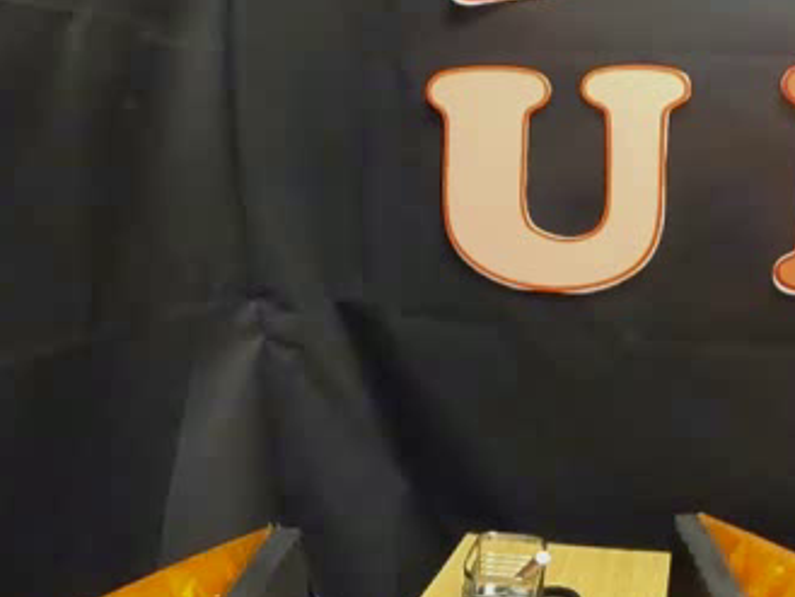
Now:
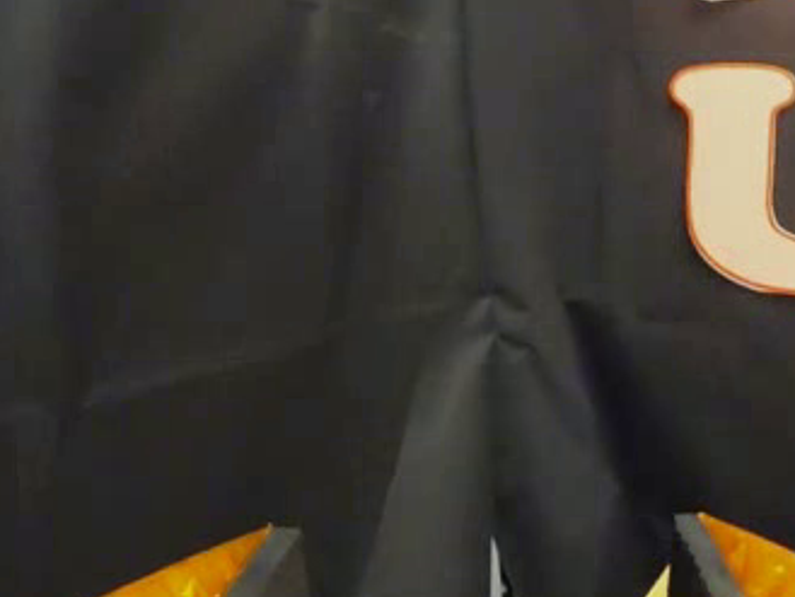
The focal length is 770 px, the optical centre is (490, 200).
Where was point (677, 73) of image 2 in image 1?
[434, 77]
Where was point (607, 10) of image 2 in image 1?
[373, 15]
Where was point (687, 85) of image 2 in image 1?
[443, 88]
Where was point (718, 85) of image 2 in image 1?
[473, 88]
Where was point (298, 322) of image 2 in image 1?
[63, 331]
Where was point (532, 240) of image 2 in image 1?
[295, 243]
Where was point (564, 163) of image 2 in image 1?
[324, 166]
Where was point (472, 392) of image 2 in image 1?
[245, 395]
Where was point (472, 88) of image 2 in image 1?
[235, 92]
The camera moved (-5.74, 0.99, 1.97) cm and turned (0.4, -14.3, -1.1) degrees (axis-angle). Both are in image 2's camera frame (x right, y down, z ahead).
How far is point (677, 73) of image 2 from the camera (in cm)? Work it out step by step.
Match in image 1: (434, 77)
Lens distortion: too large to triangulate
Depth ≈ 84.1 cm
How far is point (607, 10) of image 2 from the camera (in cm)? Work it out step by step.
Match in image 1: (373, 15)
Lens distortion: too large to triangulate
Depth ≈ 90.2 cm
